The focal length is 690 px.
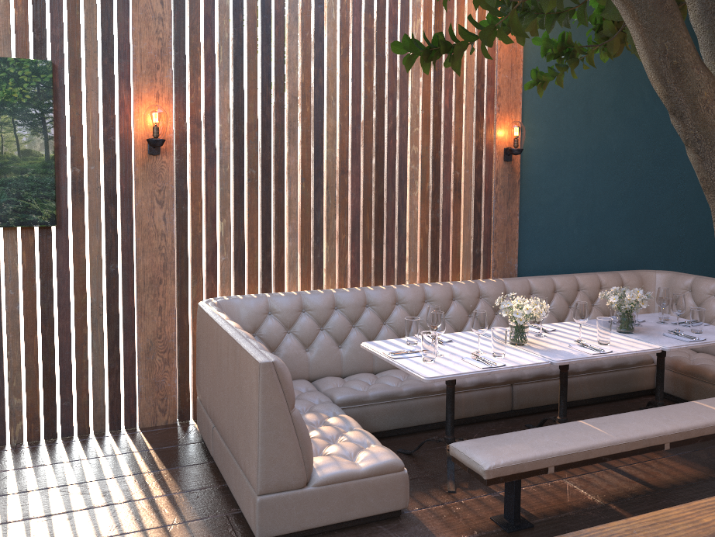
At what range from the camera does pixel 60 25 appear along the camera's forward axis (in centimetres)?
408

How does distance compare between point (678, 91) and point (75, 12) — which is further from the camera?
point (75, 12)

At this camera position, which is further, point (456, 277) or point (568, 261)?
point (568, 261)

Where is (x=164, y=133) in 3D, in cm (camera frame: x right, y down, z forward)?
(-121, -85, 427)

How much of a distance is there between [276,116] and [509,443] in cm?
265

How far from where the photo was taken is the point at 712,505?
4.77 ft

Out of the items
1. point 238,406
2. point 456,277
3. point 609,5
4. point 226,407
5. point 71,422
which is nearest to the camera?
point 609,5

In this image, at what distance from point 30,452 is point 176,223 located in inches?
64.1

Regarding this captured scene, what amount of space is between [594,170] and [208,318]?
3.66 meters

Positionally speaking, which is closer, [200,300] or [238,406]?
[238,406]

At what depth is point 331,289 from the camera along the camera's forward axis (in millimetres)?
4892

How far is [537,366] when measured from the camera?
3727 mm

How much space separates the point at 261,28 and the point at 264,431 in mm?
2787

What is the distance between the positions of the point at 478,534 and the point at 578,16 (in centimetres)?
278

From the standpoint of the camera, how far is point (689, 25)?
6149 mm

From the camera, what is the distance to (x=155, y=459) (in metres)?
4.11

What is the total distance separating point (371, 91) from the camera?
4942mm

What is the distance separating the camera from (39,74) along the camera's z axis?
4.02m

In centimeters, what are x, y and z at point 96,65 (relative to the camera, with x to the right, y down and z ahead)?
(-162, -126, 419)

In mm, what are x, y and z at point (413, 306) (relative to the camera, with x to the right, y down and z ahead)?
(410, 278, 5031)

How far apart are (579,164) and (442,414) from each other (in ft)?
8.55

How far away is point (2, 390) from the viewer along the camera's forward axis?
13.9 feet

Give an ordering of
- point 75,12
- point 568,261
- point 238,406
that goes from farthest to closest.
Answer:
point 568,261 > point 75,12 > point 238,406
